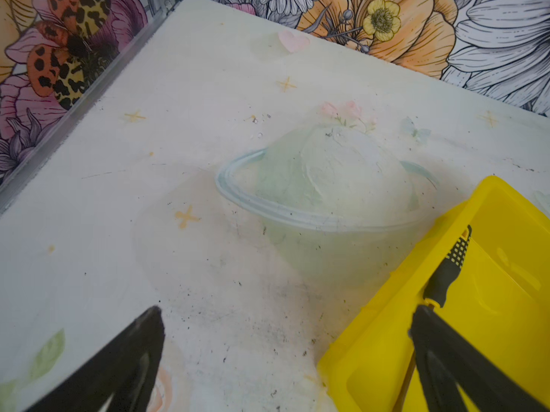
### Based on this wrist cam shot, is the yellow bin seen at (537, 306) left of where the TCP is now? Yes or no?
no

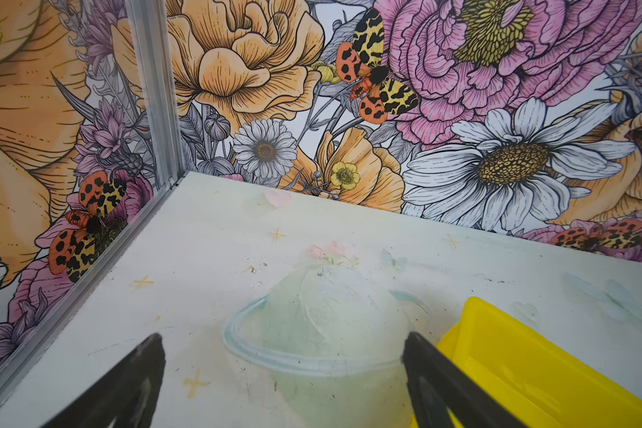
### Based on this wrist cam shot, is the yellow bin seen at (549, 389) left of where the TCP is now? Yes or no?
no

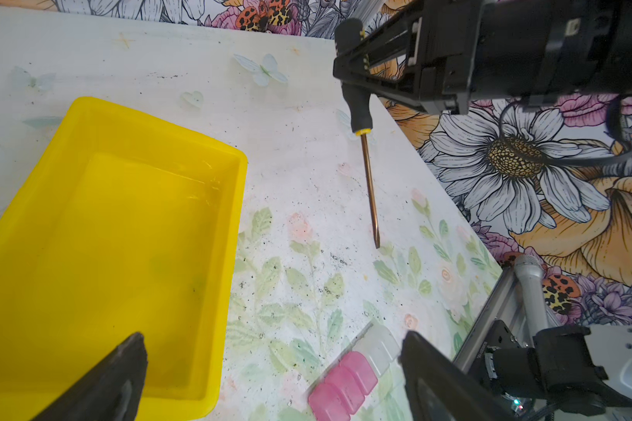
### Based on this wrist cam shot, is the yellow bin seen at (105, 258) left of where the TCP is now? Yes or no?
yes

